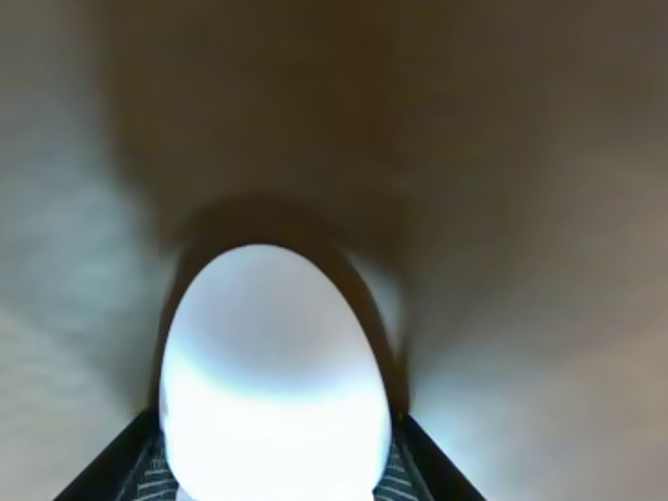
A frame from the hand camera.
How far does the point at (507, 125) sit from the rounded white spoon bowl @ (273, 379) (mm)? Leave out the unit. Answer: 44
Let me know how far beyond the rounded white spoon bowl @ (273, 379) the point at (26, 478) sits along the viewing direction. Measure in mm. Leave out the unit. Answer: 21
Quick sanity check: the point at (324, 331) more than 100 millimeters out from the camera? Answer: No.
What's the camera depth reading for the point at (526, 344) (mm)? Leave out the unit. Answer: 91
